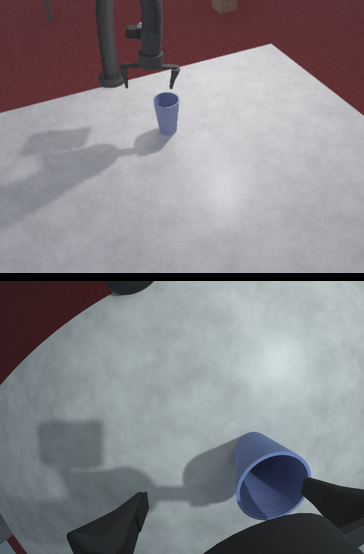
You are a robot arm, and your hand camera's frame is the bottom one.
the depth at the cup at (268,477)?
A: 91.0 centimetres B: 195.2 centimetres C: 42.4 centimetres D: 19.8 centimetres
D: 19.8 centimetres
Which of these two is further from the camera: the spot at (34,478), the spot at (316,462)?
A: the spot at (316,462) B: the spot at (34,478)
B: the spot at (34,478)
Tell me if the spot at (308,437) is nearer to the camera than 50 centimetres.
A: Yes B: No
A: Yes
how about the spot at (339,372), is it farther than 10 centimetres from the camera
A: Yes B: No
A: Yes
